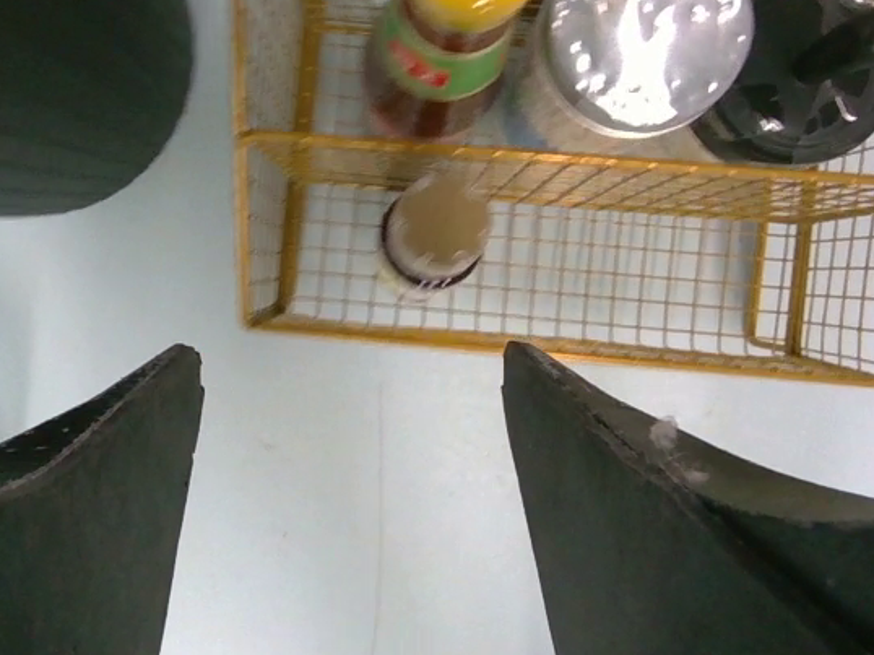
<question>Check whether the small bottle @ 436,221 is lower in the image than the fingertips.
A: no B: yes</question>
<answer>A</answer>
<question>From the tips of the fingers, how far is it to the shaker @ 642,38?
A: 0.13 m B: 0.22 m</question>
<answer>A</answer>
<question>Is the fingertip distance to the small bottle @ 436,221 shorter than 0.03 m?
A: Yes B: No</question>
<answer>B</answer>
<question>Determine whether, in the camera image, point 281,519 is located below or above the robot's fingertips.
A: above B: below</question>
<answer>B</answer>
